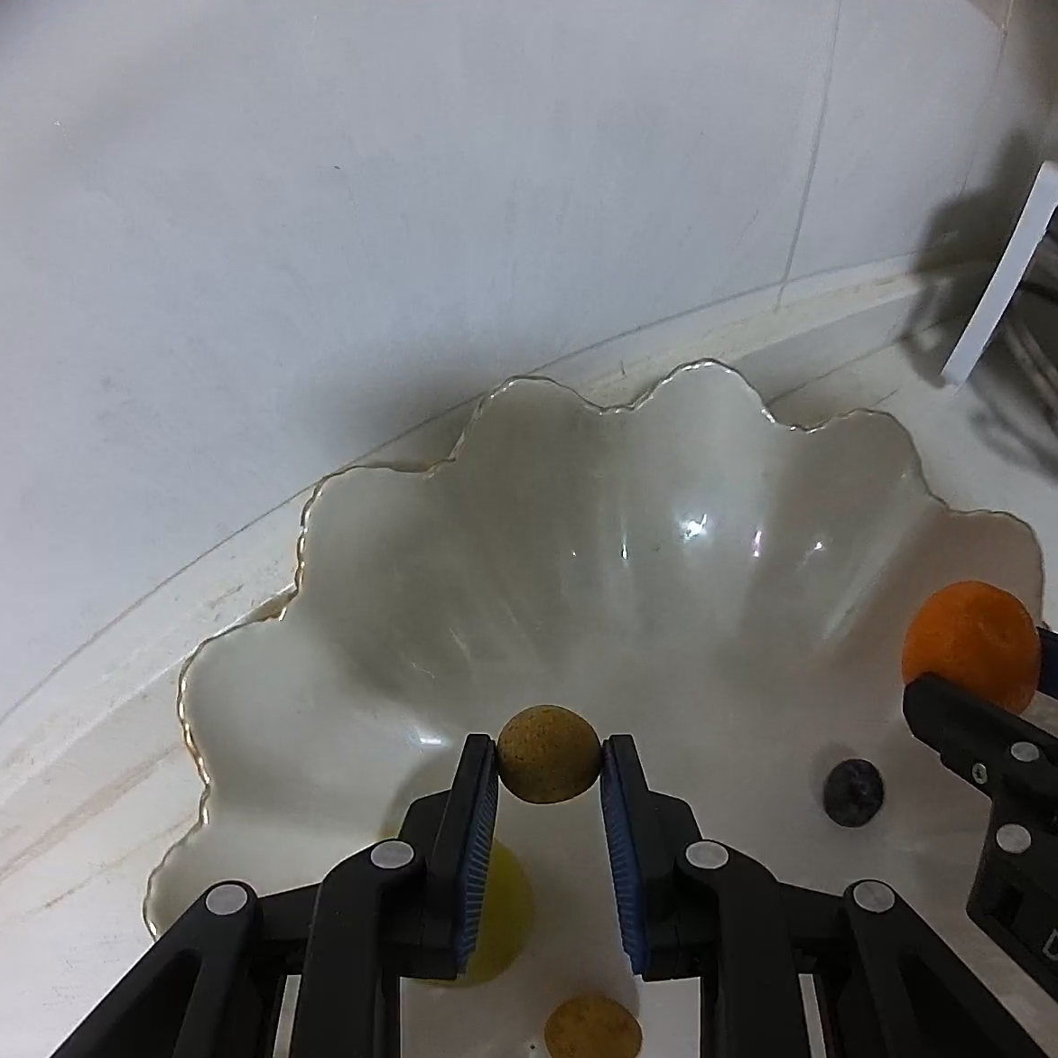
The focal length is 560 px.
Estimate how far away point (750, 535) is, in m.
0.177
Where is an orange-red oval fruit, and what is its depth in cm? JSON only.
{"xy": [972, 634], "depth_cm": 11.3}
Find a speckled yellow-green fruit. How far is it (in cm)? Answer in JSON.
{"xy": [546, 747], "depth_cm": 11.4}
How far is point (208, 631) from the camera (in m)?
0.161
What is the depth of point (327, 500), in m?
0.141
